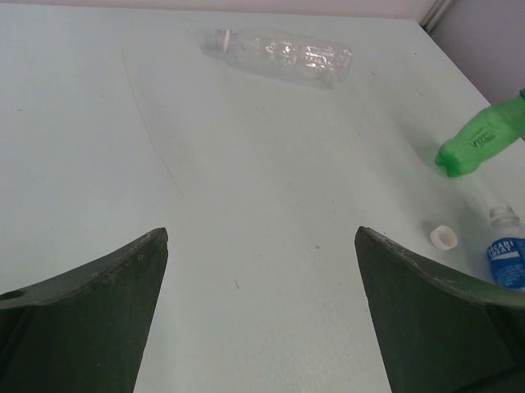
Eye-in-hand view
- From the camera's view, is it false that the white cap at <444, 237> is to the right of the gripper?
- no
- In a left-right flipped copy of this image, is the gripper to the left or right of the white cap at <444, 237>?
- right
